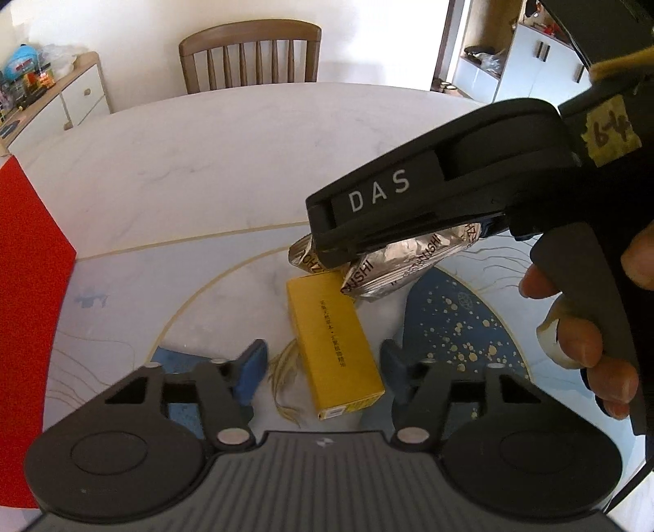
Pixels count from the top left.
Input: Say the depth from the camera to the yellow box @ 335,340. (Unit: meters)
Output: 0.142 meters
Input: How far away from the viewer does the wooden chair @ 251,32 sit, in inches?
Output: 28.4 inches
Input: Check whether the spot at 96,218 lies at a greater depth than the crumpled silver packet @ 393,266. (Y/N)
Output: Y
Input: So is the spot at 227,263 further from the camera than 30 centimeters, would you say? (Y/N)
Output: N
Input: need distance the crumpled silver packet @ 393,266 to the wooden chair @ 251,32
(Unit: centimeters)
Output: 97.3 centimeters
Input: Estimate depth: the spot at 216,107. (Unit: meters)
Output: 0.340 meters
